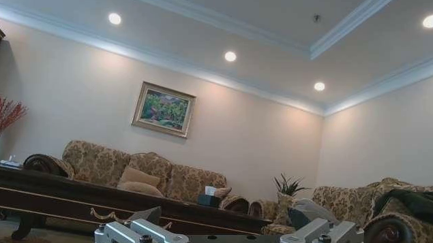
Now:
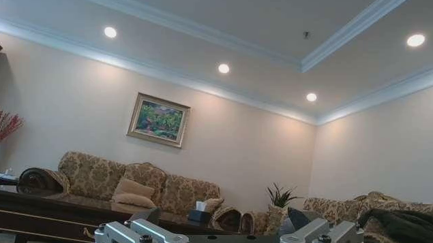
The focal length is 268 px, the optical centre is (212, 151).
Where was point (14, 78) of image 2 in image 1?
[17, 66]
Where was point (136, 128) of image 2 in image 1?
[141, 117]
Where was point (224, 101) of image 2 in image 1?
[230, 91]
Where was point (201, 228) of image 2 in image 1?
[212, 210]
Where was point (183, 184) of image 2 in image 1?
[188, 173]
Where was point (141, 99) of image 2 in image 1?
[146, 88]
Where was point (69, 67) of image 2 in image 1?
[72, 55]
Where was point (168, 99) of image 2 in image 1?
[174, 88]
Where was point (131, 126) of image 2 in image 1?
[136, 115]
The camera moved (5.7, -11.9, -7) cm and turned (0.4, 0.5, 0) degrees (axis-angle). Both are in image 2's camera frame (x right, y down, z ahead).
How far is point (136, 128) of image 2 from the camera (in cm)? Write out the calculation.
Match in image 1: (141, 117)
Lens distortion: small
With the camera's turn undone = (141, 117) rotated by (-0.4, -0.5, 0) degrees = (139, 119)
Parallax in y = 119 − 128 = -9 px, too small to triangulate
Depth by eye ≈ 381.7 cm
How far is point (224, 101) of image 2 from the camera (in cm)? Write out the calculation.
Match in image 1: (230, 91)
Lens distortion: small
With the camera's turn undone = (230, 91) rotated by (-0.4, -0.5, 0) degrees = (228, 93)
Parallax in y = 93 − 101 = -8 px, too small to triangulate
Depth by eye ≈ 425.7 cm
